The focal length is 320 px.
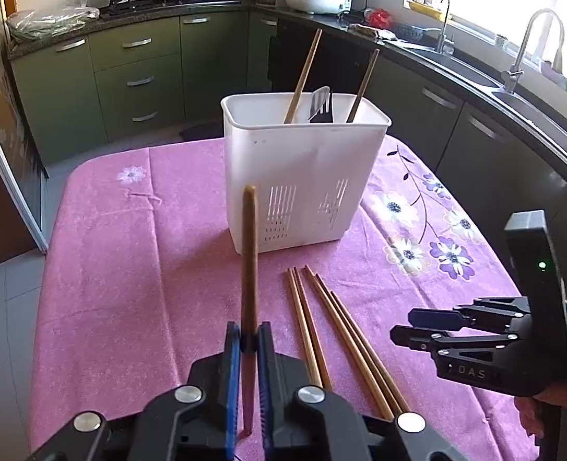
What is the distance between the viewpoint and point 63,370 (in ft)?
0.732

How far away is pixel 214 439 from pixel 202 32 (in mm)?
1826

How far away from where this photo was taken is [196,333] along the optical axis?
0.276 metres

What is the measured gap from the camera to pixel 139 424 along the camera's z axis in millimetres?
60

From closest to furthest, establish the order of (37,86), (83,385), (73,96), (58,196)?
(83,385) → (37,86) → (73,96) → (58,196)

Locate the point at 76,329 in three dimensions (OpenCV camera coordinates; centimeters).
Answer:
(-20.0, 9.5, 25.4)

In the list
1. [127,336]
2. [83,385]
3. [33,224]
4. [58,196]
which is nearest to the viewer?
[83,385]

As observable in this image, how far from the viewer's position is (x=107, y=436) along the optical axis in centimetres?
5.7

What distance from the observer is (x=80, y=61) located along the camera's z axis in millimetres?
1176

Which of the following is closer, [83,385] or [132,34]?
[83,385]

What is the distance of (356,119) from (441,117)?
0.758 m

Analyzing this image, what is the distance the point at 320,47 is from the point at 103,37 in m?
1.025

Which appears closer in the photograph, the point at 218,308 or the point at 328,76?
the point at 218,308

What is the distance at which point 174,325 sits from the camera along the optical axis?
27.7 centimetres

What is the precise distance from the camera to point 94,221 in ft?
1.160

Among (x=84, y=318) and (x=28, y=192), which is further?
(x=28, y=192)

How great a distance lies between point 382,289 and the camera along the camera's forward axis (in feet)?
1.112

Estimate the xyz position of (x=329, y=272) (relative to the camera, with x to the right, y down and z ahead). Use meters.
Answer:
(0.050, 0.045, 0.345)

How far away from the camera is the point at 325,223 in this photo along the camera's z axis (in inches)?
13.59

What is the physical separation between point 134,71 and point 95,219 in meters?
1.423

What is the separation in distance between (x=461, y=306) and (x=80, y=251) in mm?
407

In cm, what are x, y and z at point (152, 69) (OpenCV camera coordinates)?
(-66.5, -86.8, 144.8)

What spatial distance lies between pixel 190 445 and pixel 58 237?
37.5 cm
